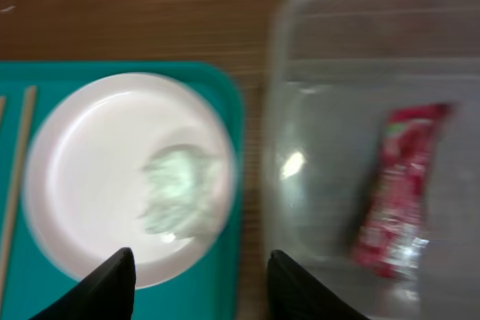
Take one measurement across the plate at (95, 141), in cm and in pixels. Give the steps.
Physical span ≈ 18.8 cm
Edge pixels: (27, 164), (233, 193)
Span in the image = √((233 - 27)² + (193 - 164)²) = 208 px
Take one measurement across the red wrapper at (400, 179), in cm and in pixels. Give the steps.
Physical span ≈ 13.9 cm
Edge pixels: (379, 274), (417, 106)
Span in the image = √((417 - 379)² + (274 - 106)²) = 172 px
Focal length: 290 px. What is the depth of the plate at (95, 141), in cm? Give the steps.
Depth = focal length × physical span / span in the image = 290 × 18.8 / 208 = 26.2 cm
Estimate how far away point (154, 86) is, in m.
0.258
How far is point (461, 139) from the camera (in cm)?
22.8
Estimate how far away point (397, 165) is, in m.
0.216
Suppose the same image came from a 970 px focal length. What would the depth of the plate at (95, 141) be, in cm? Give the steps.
Depth = focal length × physical span / span in the image = 970 × 18.8 / 208 = 87.7 cm
